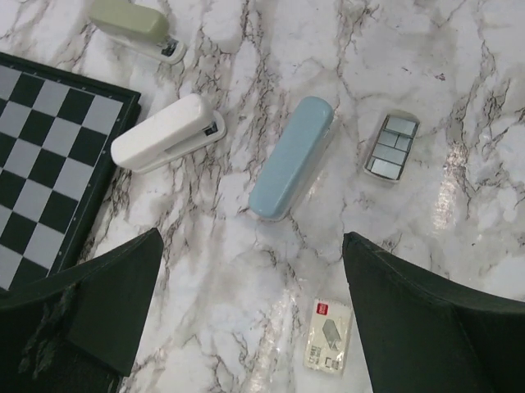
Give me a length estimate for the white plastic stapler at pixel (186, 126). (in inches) 4.1 in
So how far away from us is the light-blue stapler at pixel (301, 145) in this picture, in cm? 25.1 cm
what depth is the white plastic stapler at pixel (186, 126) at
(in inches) 10.7 in
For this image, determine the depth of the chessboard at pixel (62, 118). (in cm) 33.5 cm
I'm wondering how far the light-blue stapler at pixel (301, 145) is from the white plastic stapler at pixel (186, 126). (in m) 0.099 m
